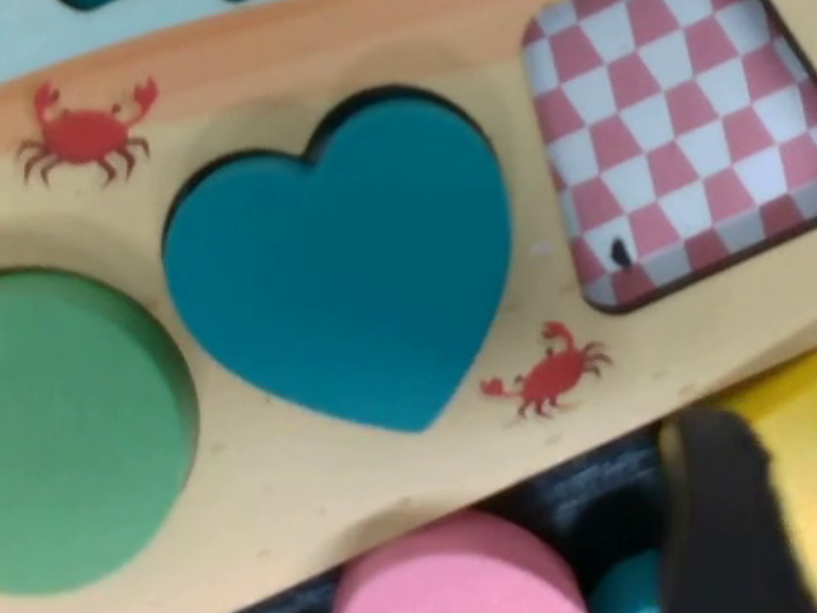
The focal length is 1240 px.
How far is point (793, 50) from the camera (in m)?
0.136
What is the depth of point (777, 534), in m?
0.089
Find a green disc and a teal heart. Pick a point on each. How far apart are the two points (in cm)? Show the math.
Green disc: pixel (27, 430), depth ≈ 13.0 cm
Teal heart: pixel (348, 258), depth ≈ 12.8 cm
Gap across the image ≈ 3.8 cm
Depth gap = 13.0 − 12.8 = 0.2 cm
Distance = √(gap across the image² + depth gap²) = √(3.8² + 0.2²) = 3.8 cm
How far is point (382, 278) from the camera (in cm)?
12.8
